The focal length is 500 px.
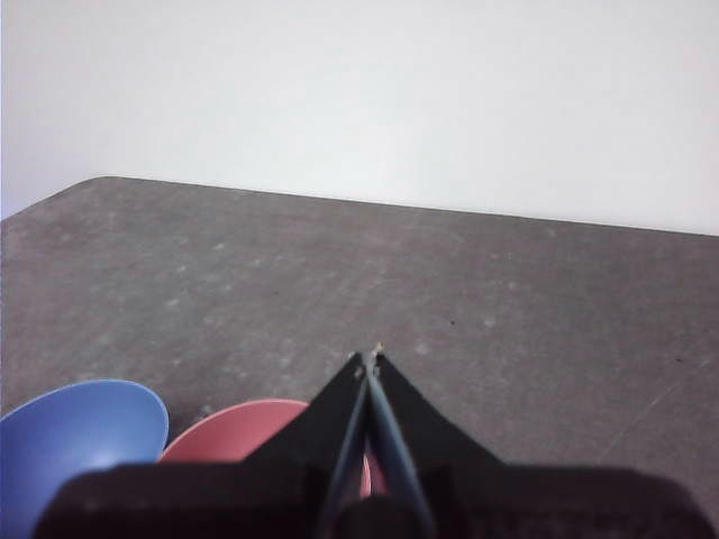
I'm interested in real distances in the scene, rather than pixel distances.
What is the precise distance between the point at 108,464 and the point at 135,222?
49.6 centimetres

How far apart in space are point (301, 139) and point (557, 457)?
0.621m

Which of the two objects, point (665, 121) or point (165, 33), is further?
point (165, 33)

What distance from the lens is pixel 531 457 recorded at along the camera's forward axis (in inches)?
16.42

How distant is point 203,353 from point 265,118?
1.472ft

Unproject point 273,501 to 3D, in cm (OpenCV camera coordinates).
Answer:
(-1.0, 2.4, 5.3)

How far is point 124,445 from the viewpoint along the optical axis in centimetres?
42.4

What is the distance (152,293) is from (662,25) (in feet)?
2.315

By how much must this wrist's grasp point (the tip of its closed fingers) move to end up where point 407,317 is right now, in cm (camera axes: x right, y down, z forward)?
(4.5, 3.1, 45.0)

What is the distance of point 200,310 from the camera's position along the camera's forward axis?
0.613 meters

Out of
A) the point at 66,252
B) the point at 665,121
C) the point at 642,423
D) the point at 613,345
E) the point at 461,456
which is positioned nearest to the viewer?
the point at 461,456

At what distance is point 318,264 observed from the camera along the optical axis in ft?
2.264

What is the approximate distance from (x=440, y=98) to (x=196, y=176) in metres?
0.483

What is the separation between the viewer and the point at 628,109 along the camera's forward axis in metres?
0.664

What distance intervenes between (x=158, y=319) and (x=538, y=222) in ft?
1.784

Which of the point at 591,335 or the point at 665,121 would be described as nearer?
the point at 591,335

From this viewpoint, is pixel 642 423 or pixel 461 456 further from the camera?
pixel 642 423

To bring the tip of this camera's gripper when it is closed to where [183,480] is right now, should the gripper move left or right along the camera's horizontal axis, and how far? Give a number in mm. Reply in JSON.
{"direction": "left", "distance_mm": 20}

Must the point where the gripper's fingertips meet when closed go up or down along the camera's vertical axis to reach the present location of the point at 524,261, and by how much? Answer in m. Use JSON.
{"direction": "up", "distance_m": 0.035}

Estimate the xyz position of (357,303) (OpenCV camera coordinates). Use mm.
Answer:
(-13, 43, 610)

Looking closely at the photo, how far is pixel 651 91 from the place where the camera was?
2.116 feet

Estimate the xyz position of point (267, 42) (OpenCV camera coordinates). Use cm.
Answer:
(-15.3, -34.4, 77.3)

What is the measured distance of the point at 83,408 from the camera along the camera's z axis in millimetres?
416

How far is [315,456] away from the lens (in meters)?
0.080

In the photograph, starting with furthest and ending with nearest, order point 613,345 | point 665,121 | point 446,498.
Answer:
point 665,121, point 613,345, point 446,498

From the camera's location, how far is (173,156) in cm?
94.0

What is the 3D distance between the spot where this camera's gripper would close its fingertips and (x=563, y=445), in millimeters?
357
